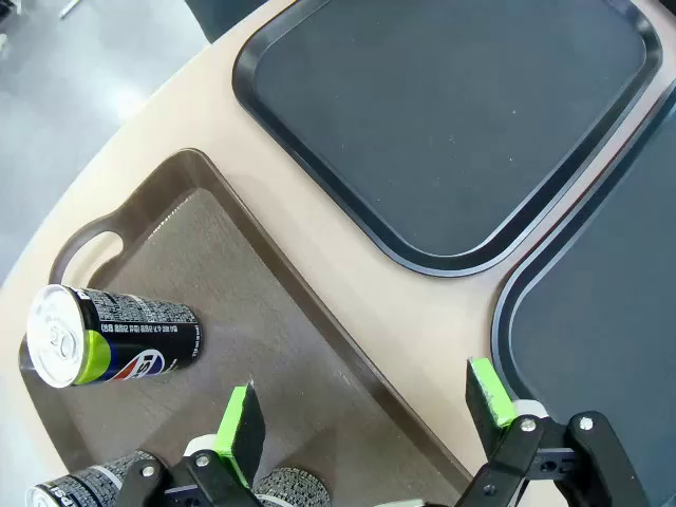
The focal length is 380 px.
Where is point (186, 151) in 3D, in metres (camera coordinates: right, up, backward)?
(-0.118, 0.090, -0.257)

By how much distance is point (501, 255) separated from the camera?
232mm

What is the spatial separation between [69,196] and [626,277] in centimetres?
47.4

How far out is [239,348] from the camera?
25.2cm

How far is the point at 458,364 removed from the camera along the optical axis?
0.232m

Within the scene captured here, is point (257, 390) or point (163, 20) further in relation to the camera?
point (163, 20)

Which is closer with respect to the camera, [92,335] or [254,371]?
[92,335]

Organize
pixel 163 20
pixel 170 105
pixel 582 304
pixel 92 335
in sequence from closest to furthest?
pixel 92 335 → pixel 582 304 → pixel 170 105 → pixel 163 20

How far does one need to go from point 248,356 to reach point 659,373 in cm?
30.2

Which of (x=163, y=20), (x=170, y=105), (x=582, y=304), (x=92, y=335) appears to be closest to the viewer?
(x=92, y=335)

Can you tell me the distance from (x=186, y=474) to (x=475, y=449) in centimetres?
19.7

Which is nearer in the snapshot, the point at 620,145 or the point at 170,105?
the point at 620,145

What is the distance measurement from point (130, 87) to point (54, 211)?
3.681 ft

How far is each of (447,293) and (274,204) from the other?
132 mm

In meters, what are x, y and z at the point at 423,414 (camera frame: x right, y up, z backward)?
(0.050, -0.091, -0.231)

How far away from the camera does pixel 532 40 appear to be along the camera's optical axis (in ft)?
0.800

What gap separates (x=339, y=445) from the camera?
0.773 ft

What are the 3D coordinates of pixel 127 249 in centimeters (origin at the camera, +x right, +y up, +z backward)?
(-17.7, 1.9, -27.4)

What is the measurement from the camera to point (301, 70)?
267mm

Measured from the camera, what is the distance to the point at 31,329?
147mm

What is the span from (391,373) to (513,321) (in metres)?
0.086

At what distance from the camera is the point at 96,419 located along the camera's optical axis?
10.47 inches

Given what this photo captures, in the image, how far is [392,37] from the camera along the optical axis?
0.260 meters
